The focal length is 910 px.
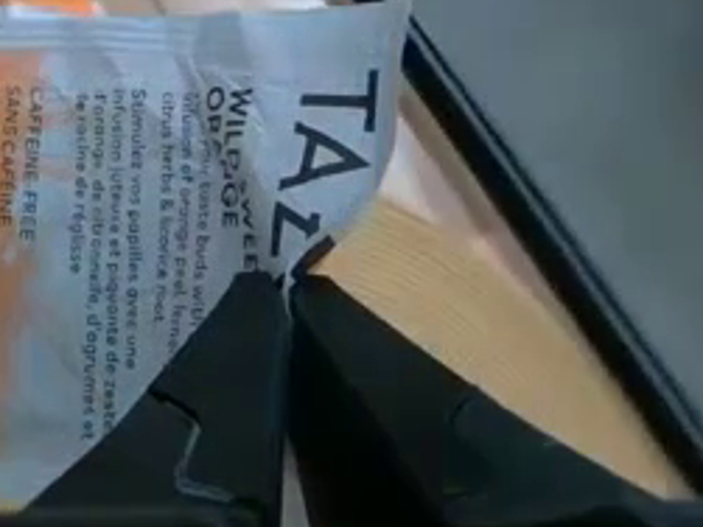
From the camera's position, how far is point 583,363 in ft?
1.577

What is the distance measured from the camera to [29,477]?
0.120 metres

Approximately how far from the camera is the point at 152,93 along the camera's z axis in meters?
0.117

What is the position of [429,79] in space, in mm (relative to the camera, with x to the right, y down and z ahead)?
(43, -105, 526)

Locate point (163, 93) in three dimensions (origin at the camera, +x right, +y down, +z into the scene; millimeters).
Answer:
(-25, -22, 117)

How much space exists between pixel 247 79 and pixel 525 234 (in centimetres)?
40.2

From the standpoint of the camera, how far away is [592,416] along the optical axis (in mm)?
464

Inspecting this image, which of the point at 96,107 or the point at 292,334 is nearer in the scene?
the point at 292,334

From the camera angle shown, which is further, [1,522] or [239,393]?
[239,393]

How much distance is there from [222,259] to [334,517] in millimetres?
41

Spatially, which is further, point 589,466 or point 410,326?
point 410,326

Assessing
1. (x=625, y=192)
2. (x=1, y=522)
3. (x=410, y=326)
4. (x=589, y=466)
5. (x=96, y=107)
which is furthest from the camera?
(x=625, y=192)

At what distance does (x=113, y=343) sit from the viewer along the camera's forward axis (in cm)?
11.9

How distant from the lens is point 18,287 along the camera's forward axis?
0.119 metres

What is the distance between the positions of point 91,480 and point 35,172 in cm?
6.8

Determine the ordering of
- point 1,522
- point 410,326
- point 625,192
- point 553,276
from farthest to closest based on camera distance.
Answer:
1. point 625,192
2. point 553,276
3. point 410,326
4. point 1,522

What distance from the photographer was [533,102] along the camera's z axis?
7.071 feet

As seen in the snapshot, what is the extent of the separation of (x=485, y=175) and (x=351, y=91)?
0.406 metres

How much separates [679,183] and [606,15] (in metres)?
0.561

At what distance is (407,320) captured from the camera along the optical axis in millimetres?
434

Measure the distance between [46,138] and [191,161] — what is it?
2.1 centimetres

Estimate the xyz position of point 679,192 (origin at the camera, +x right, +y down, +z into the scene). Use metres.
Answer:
(0.752, -0.174, 2.258)

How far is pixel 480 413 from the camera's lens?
7.5 cm
